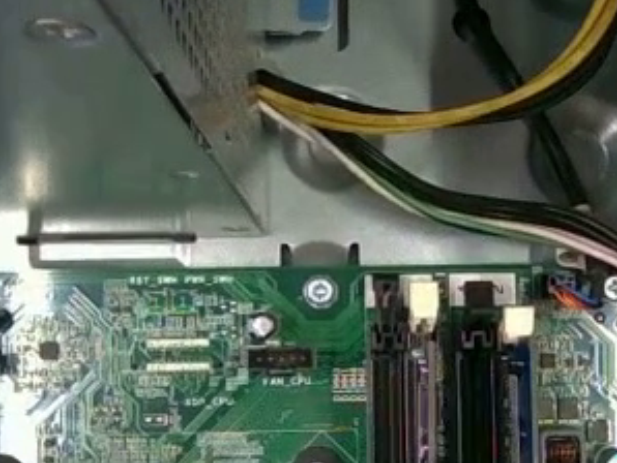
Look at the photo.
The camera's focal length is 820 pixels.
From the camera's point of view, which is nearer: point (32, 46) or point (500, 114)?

point (32, 46)

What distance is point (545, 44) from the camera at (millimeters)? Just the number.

218

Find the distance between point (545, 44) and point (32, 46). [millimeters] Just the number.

168

